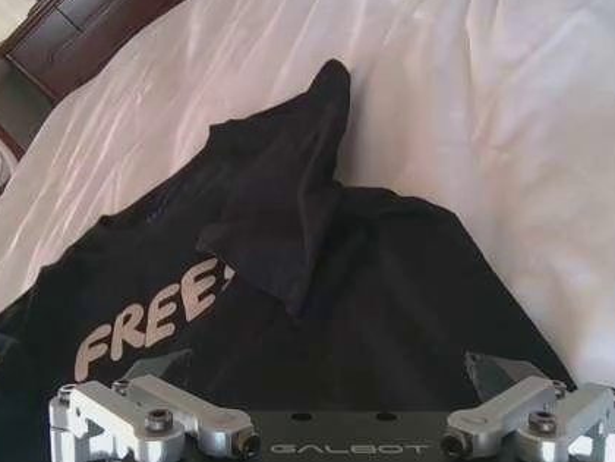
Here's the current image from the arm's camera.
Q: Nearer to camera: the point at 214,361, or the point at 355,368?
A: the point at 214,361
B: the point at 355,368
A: B
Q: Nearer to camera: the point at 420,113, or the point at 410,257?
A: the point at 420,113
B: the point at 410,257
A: B
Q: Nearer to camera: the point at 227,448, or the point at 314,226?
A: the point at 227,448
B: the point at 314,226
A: A
